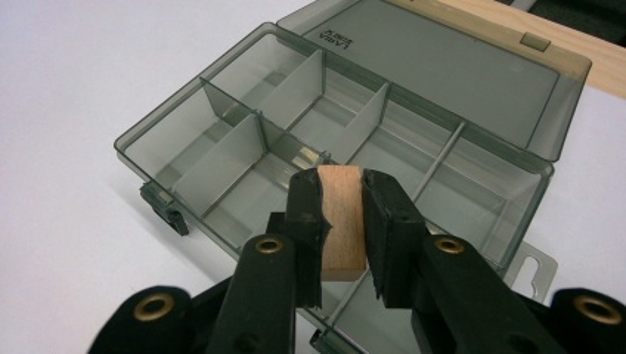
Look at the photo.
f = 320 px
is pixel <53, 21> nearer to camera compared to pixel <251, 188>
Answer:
no
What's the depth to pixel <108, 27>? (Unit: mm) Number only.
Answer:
286
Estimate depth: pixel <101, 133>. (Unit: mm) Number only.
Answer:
228
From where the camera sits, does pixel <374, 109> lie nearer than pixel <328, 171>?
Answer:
no
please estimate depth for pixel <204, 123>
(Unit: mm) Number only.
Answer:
220
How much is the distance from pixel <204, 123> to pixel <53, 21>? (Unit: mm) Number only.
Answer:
205
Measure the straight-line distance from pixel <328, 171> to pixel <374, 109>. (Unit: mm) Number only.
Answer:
111
